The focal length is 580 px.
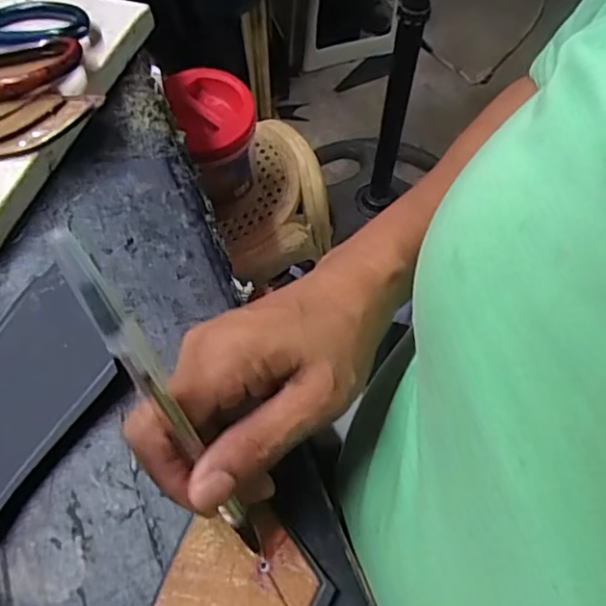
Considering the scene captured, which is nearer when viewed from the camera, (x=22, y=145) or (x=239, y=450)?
(x=239, y=450)

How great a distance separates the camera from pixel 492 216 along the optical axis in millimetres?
160

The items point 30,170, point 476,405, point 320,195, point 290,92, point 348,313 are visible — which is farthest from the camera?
point 290,92

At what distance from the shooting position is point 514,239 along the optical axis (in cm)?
15.1

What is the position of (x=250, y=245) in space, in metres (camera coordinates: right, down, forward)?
(-0.067, -0.074, 0.744)

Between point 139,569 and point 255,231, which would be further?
point 255,231

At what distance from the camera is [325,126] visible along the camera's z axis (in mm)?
1477

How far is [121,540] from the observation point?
26.1cm

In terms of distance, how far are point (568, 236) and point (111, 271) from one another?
26.3 cm

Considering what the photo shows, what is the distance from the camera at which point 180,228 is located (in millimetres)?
350

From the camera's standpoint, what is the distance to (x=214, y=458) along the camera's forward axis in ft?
0.678

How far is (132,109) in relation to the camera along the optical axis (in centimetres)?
40.2

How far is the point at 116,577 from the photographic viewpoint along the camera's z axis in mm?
253

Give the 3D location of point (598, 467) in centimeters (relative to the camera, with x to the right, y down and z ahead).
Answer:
(6.3, 3.5, 12.4)

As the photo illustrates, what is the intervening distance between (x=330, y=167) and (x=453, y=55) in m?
0.434

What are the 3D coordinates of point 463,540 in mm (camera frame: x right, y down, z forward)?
(49, 73, 178)

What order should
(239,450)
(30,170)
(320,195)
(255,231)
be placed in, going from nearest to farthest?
1. (239,450)
2. (30,170)
3. (255,231)
4. (320,195)

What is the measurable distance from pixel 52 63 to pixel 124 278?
0.154 metres

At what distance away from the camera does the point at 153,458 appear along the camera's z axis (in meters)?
0.202

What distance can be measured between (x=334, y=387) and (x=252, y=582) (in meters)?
0.097

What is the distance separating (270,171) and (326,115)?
0.758 meters

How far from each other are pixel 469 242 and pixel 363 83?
1506 millimetres

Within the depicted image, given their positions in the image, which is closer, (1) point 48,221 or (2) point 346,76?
(1) point 48,221
